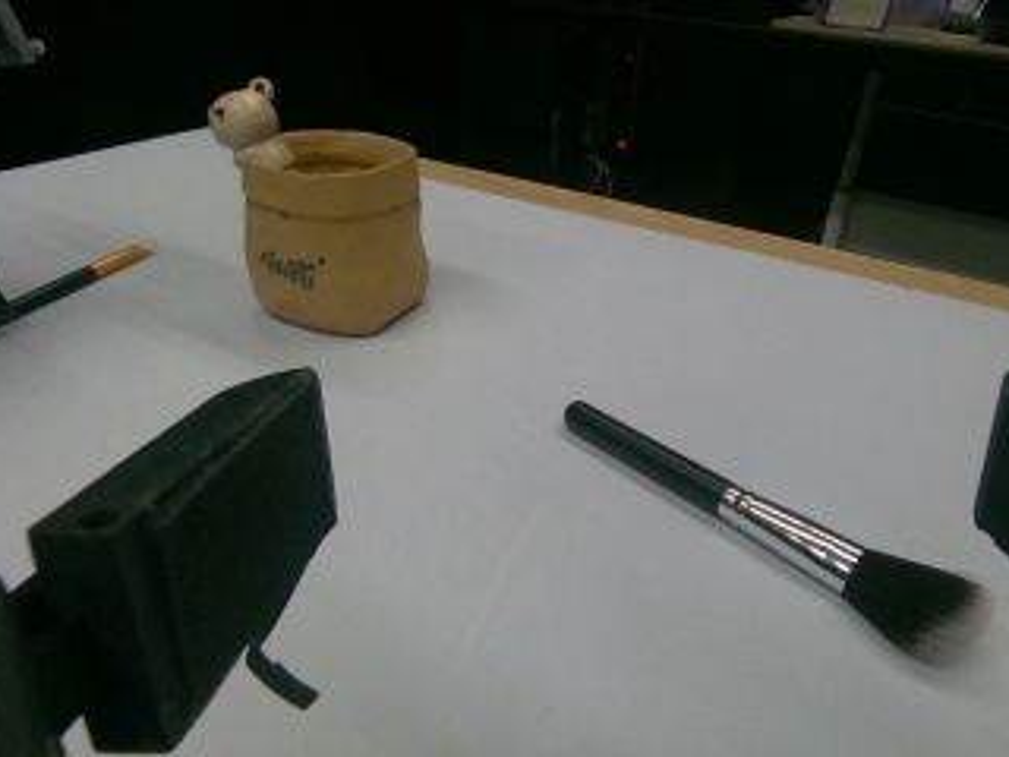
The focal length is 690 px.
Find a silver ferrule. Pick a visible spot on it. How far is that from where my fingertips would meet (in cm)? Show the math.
Where the fingertips would meet: pixel (651, 418), depth ≈ 11.2 cm
Silver ferrule: pixel (815, 547), depth ≈ 20.8 cm
Ahead = object depth - fingertip depth = 20.8 - 11.2 = 9.6 cm
Right of the fingertips ≈ 5.7 cm
Down from the fingertips ≈ 4.5 cm
Straight-line distance = sqrt(ahead^2 + right^2 + down^2) = sqrt(9.6^2 + 5.7^2 + 4.5^2) = 12.0 cm
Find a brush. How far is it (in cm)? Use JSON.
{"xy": [925, 607], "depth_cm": 18.4}
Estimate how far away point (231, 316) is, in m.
0.33
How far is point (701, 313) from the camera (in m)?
0.36
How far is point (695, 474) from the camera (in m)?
0.23
